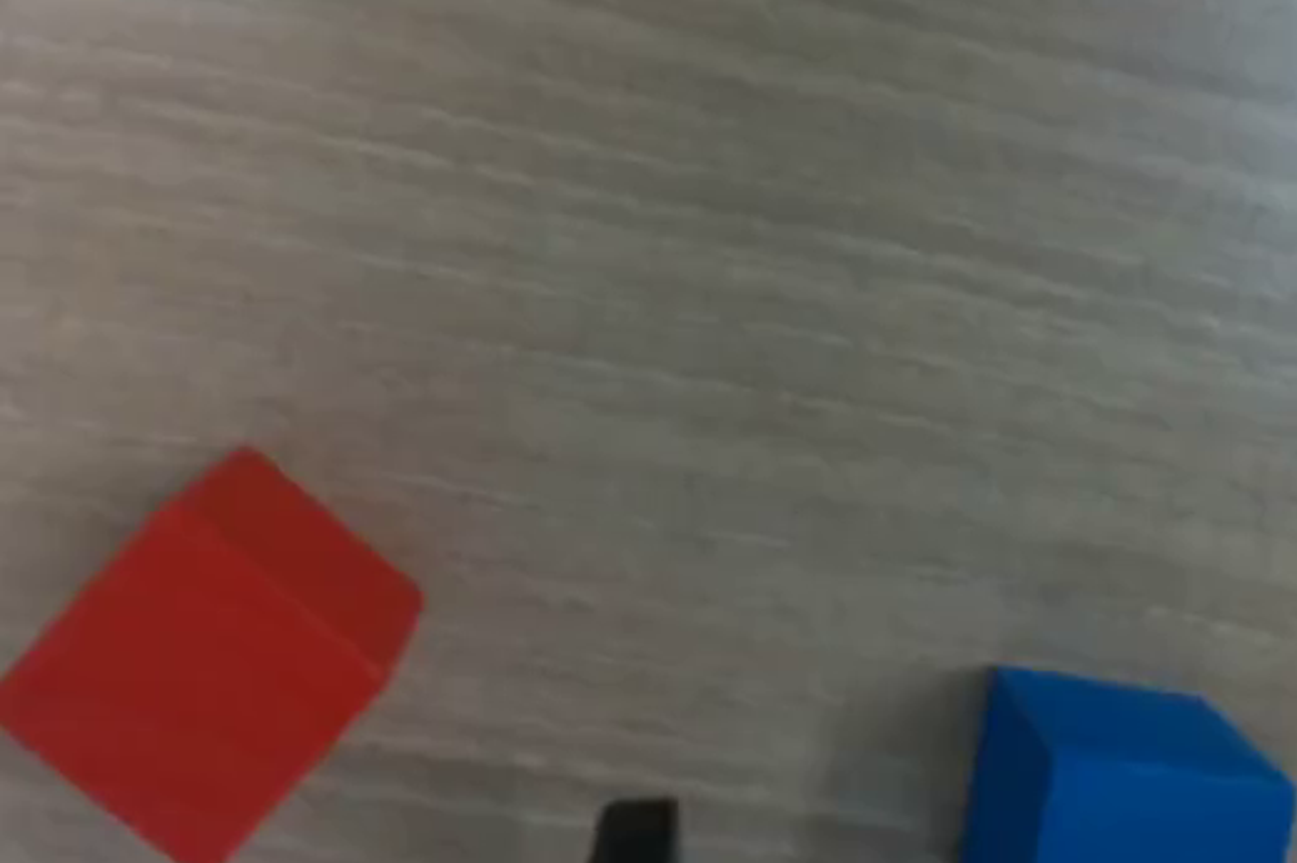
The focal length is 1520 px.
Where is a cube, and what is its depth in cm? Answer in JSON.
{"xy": [245, 624], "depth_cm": 13.6}
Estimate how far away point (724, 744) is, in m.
0.17
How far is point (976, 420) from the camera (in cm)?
16.7
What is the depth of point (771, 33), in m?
0.16
